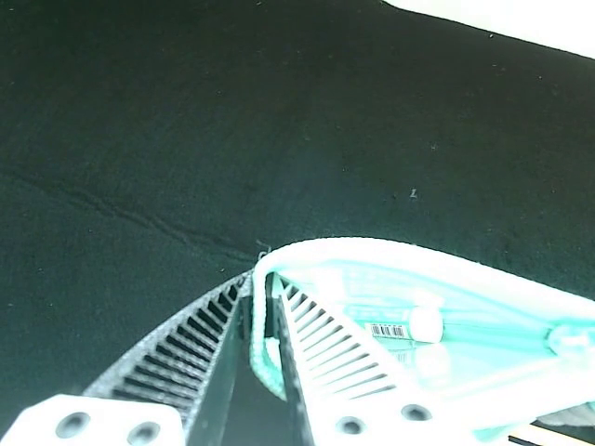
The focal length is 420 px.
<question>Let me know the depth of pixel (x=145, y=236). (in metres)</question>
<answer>0.312</answer>
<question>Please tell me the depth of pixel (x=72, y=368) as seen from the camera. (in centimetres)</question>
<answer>28.5</answer>
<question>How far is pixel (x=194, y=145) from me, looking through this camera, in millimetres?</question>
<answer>336</answer>
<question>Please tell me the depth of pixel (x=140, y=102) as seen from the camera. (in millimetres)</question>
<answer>348</answer>
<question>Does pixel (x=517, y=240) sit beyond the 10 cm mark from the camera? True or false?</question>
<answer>true</answer>
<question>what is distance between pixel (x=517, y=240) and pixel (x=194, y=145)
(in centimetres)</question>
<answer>25.4</answer>
